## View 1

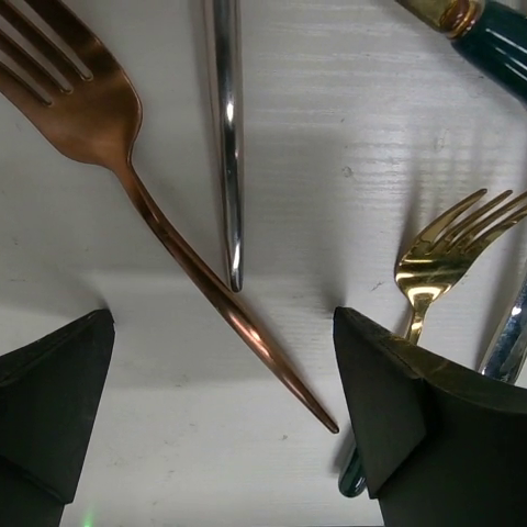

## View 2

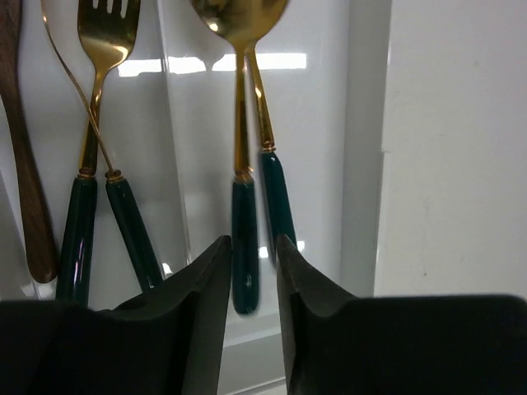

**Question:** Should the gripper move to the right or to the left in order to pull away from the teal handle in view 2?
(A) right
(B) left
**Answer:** (A)

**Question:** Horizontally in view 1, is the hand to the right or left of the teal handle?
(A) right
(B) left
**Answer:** (B)

